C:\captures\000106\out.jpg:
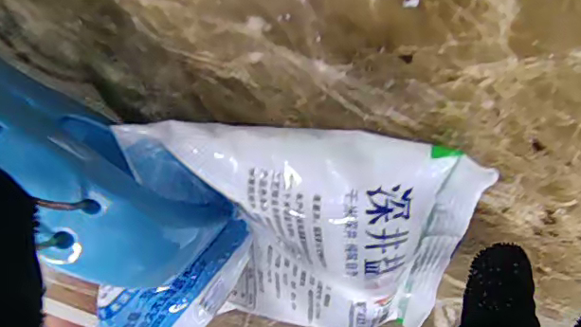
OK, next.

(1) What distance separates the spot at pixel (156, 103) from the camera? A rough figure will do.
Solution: Around 6 inches.
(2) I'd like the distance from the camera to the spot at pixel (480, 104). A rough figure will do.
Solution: I'd say 5 inches.
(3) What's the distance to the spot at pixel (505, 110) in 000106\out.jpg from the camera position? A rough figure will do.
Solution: About 5 inches.
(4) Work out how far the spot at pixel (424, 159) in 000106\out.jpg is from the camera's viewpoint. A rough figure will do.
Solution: 5 inches.
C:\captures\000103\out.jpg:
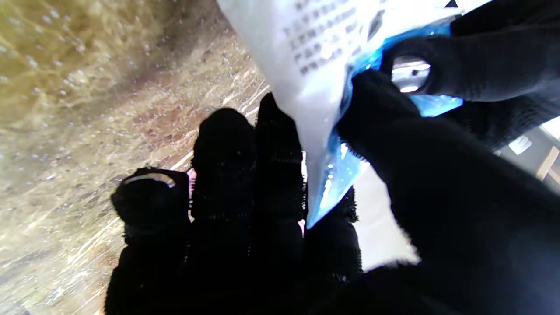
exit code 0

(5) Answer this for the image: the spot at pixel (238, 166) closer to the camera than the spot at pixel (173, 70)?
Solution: Yes
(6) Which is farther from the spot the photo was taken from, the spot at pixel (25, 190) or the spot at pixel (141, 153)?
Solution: the spot at pixel (141, 153)
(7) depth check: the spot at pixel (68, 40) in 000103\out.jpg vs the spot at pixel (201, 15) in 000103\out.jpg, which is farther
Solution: Looks like the spot at pixel (201, 15) in 000103\out.jpg.
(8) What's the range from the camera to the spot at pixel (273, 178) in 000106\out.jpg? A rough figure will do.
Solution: It's roughly 5 inches from the lens.
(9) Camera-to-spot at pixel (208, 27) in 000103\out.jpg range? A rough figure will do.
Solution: About 4 inches from the camera.
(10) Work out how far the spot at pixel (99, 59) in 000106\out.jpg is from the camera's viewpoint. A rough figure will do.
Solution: Approximately 6 inches.
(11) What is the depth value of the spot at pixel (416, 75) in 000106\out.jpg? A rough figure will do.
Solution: 5 inches from the camera.
